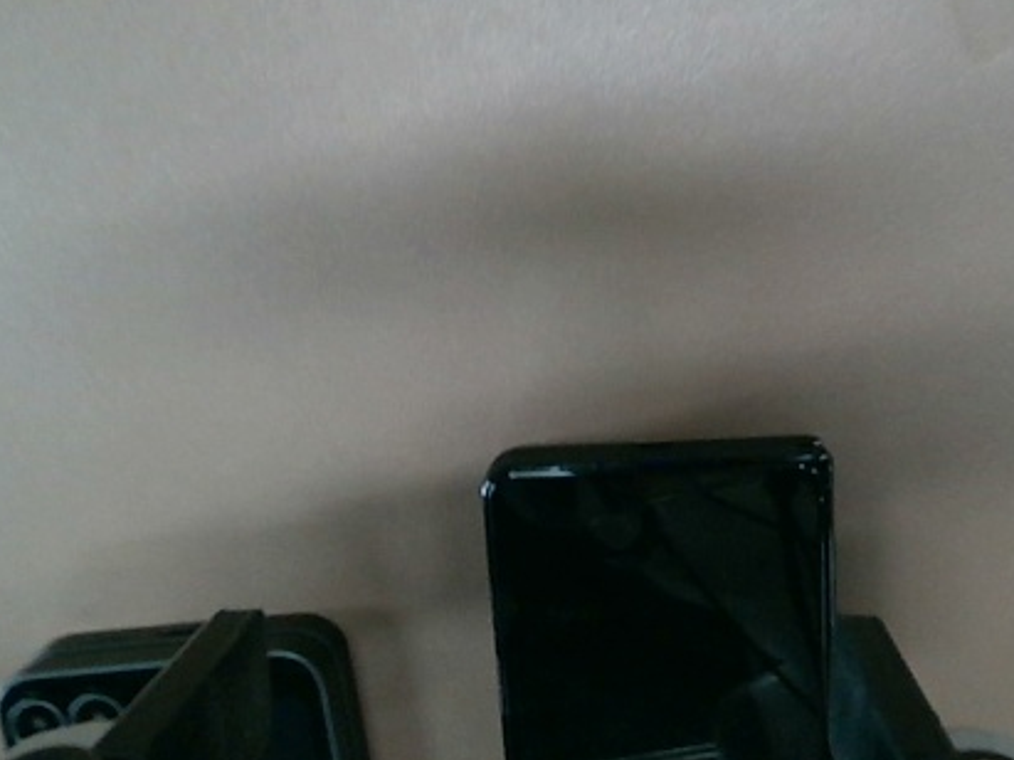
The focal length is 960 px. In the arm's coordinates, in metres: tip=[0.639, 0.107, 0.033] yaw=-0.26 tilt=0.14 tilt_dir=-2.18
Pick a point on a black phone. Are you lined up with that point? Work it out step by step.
Black phone: pixel (659, 645)
Where the gripper would land: (562, 580)
Error right in the picture ~ 0.018 m
Error up in the picture ~ -0.013 m
Picture right, in the arm's axes = (cos(yaw), sin(yaw)) = (cos(-0.26), sin(-0.26)) = (0.966, -0.257)
Picture up, in the arm's axes = (-sin(yaw), cos(yaw)) = (0.257, 0.966)
Move = error right * picture right + error up * picture up = 0.018 * (0.966, -0.257) + (-0.013) * (0.257, 0.966) = (0.014, -0.017) m
Target = tip + move = (0.639, 0.107) + (0.014, -0.017) = (0.653, 0.090) m
Length of the move = sqrt(0.014**2 + (-0.017)**2) = 0.022 m
Lined up (within 0.02 m)? 0.022 >= 0.02, so no
